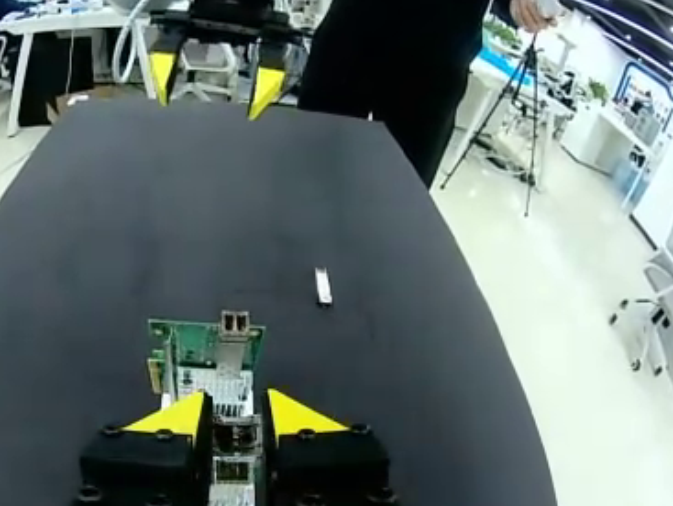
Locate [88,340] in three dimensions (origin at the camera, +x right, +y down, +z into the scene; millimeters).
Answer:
(-232, 85, 309)

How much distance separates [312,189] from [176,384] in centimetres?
39.0

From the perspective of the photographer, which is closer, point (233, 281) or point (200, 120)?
point (233, 281)

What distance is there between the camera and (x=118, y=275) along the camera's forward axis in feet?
1.219

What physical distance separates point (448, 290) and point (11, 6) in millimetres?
2900

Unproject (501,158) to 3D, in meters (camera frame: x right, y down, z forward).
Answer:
(1.413, -0.769, 2.987)

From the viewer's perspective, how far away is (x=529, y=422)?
14.47 inches

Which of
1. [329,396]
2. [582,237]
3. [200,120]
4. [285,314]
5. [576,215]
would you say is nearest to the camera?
[329,396]

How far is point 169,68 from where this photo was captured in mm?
247

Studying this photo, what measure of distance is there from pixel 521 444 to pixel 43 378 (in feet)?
1.582

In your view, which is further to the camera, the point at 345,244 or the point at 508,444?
the point at 345,244

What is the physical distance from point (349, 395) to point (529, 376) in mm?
1456

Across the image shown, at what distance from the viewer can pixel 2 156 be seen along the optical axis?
152.6 centimetres

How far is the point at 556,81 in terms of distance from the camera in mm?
2433

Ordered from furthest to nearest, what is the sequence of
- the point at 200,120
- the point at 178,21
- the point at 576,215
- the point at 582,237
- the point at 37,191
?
the point at 576,215
the point at 582,237
the point at 200,120
the point at 37,191
the point at 178,21

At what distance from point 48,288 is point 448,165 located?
8.614 ft

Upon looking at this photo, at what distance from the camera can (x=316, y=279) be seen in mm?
440

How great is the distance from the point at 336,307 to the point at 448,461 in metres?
0.203

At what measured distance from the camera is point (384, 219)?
1.831 ft

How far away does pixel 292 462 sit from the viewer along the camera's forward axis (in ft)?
0.274

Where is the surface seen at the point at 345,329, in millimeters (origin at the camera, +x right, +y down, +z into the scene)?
(11, 79, 402)

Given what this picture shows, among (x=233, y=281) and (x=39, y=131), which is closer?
(x=233, y=281)

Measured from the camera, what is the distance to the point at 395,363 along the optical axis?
385 millimetres
